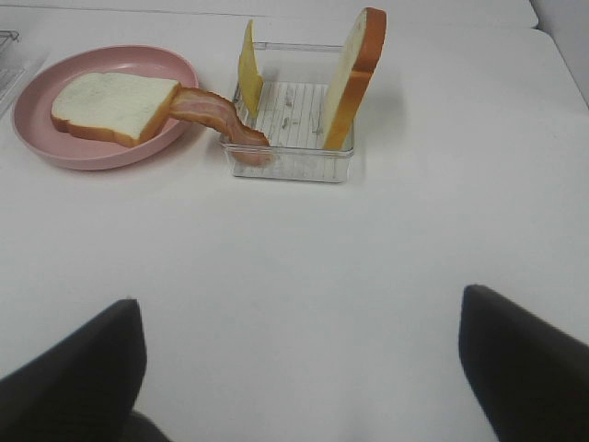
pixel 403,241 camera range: 42 cm
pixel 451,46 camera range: 62 cm
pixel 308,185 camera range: 46 cm
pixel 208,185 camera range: 47 cm
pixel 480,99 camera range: 55 cm
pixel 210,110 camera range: 45 cm
